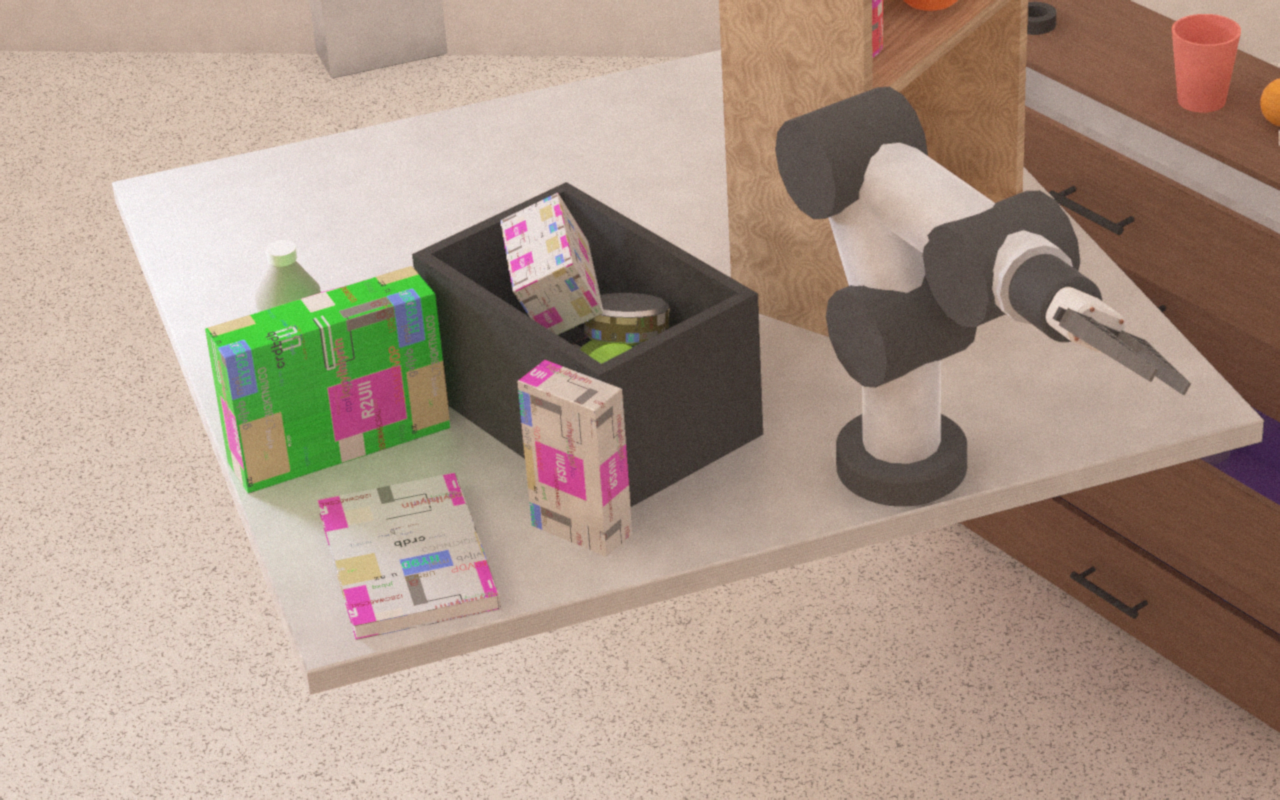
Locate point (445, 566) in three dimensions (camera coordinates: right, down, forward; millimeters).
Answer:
(-184, 158, 2672)

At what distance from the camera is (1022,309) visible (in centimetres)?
250.7

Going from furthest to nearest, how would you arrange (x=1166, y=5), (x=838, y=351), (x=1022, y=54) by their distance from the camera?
(x=1166, y=5)
(x=1022, y=54)
(x=838, y=351)

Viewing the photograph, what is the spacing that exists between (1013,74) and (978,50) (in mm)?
47

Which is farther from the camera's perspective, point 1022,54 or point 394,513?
point 1022,54

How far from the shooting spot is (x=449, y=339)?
2.856m

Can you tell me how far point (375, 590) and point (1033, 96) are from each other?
1471 mm

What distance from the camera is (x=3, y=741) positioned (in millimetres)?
3785

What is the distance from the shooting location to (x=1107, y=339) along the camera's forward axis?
2375 mm

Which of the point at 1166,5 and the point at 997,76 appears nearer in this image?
the point at 997,76

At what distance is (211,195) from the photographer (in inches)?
129.79

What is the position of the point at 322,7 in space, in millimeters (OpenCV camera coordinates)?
(-582, -719, 5172)

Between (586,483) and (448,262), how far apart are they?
13.04 inches

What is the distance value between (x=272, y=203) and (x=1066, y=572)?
1267 millimetres

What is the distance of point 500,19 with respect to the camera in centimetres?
525.5

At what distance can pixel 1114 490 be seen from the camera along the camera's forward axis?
3516mm

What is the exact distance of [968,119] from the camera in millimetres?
3137
